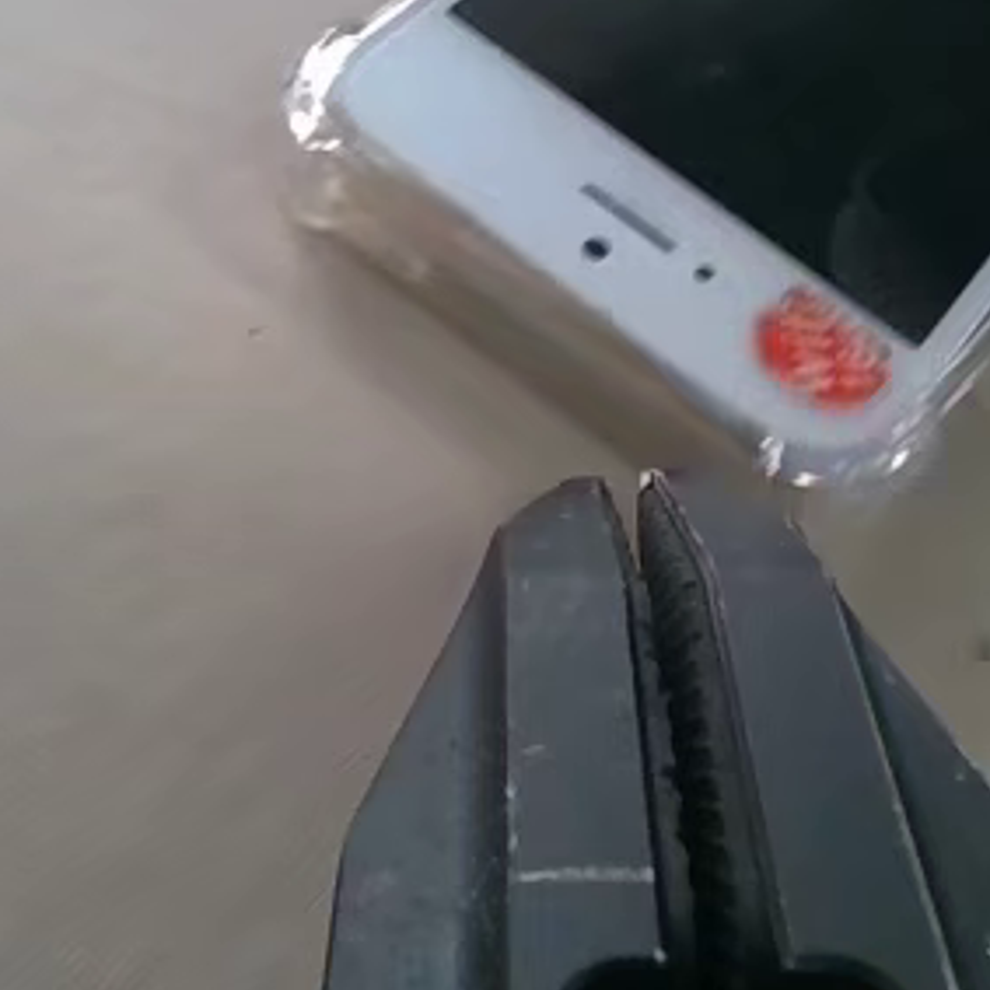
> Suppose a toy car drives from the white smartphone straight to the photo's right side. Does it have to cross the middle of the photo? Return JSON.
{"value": "no"}
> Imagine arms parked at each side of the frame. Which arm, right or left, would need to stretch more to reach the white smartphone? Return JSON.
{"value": "left"}
